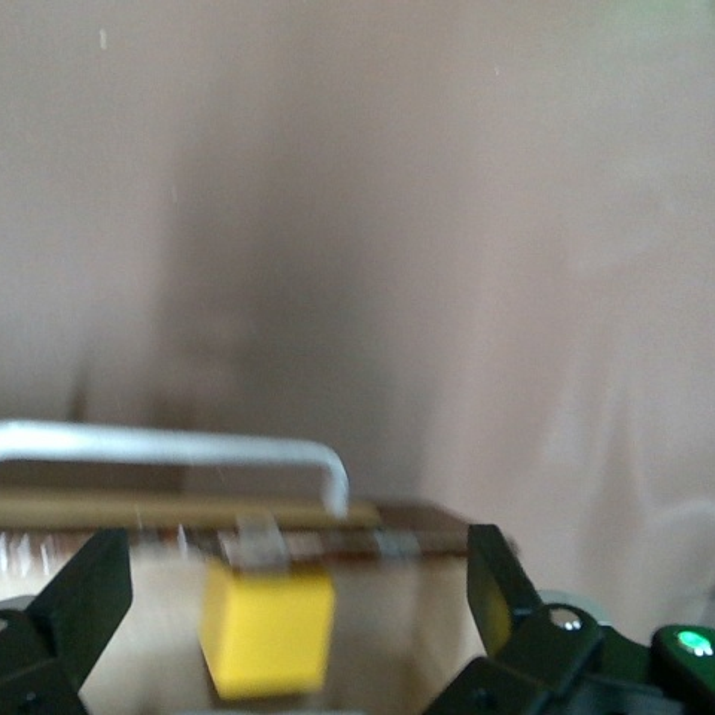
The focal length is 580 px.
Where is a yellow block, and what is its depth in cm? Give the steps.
Position in the image: (270, 632)
Opposite edges: (199, 630), (330, 637)
Span in the image = sqrt((330 - 199)^2 + (637 - 630)^2) = 131 px
Real span ≈ 6.3 cm
Distance from the camera = focal length * real span / span in the image = 580 * 6.3 / 131 = 27.9 cm
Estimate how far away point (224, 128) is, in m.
0.407
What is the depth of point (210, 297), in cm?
41.1
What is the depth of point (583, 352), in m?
0.539
